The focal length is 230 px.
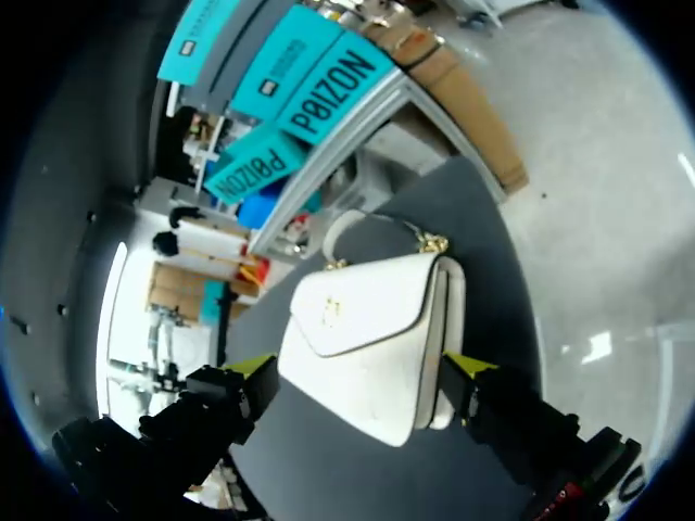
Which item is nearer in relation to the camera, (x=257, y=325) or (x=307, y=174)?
(x=257, y=325)

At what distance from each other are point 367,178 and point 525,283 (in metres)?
1.04

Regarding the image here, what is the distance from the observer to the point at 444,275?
15.1 cm

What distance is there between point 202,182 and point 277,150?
3.16 meters

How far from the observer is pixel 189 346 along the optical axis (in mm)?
2275

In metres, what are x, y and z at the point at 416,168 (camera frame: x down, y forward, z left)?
(-0.504, 1.046, -0.285)

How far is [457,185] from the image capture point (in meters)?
0.20

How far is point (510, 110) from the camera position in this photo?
844 millimetres

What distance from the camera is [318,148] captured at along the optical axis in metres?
0.61

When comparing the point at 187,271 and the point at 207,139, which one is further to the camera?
the point at 187,271

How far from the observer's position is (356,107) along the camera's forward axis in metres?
0.49

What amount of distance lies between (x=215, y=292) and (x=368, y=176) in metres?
1.41

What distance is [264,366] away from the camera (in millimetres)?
90

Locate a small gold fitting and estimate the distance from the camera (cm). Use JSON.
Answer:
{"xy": [434, 244], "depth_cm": 19.3}

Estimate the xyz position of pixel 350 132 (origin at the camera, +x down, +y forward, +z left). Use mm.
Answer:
(-377, 555, 24)

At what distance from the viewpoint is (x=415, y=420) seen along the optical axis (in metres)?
0.11

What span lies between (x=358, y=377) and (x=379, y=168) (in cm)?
124.8

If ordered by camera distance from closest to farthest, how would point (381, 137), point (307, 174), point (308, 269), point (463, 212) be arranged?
point (463, 212) < point (308, 269) < point (307, 174) < point (381, 137)
